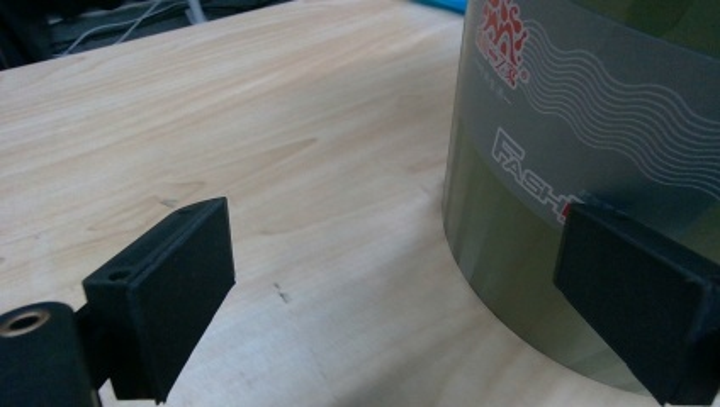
### How far is point (551,219) beyond the bin located at (596,128) as seen from the camera?
about 2.0 cm

### Which object lies further away from the lens, point (180,122) or point (624,63)?
point (180,122)

### What distance separates the bin located at (596,128) from point (180,122)?
about 23.9 cm

### Which one is more in the foreground, point (702,207) or point (185,197)?
point (702,207)

### Pick the nearer of point (449,99) and point (637,27).
point (637,27)

### Estimate how far point (185,197) lies from point (624,63) in the physical scene.
about 19.9 cm

